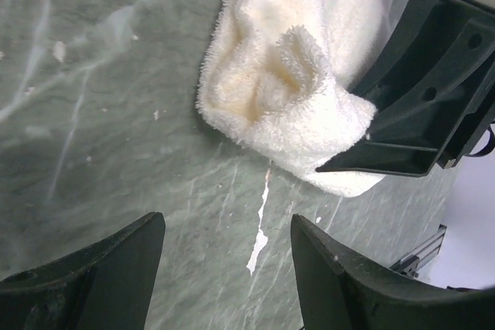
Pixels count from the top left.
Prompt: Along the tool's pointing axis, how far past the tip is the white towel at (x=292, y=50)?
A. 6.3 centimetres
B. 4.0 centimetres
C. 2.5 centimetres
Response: A. 6.3 centimetres

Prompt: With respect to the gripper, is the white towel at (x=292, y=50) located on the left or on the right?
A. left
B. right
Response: B. right

